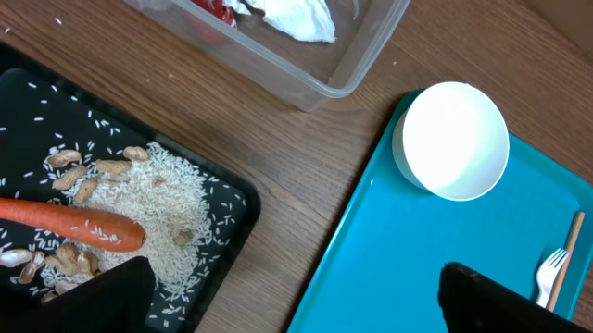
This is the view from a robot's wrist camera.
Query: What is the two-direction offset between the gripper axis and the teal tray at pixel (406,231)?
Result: 4.7 inches right; 5.4 inches down
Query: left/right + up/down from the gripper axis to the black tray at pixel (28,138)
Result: 9.5 inches left; 0.8 inches down
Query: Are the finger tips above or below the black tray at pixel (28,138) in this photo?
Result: below
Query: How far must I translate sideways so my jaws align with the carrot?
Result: 7.8 inches left
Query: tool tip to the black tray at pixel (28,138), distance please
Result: 11.8 inches
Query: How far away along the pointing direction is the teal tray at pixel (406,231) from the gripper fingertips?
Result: 7.8 inches
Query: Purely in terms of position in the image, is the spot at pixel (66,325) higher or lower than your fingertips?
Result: lower
